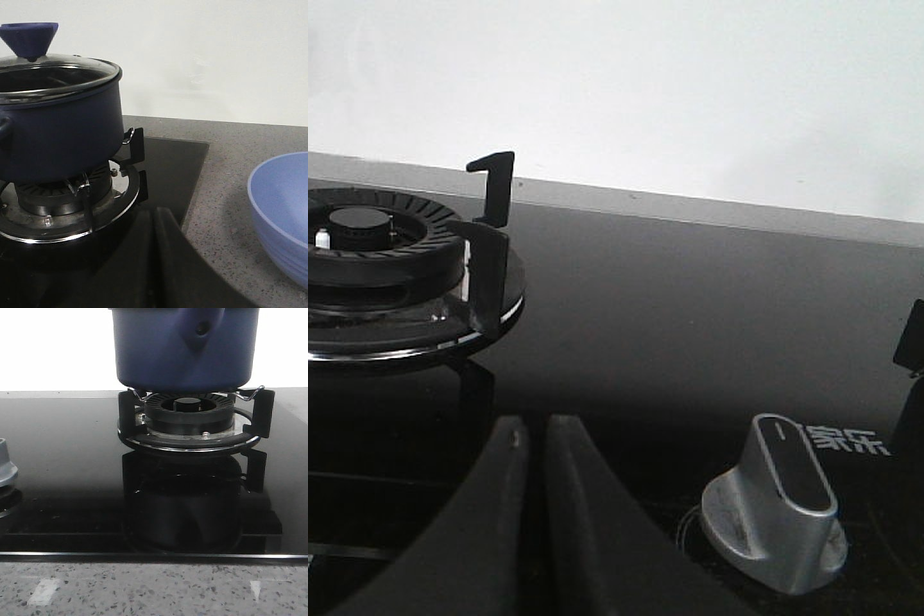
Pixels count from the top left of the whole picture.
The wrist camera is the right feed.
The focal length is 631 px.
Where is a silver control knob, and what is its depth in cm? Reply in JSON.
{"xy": [776, 507], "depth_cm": 17.7}
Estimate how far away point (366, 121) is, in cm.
55.8
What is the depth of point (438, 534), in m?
0.071
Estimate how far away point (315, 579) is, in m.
0.171
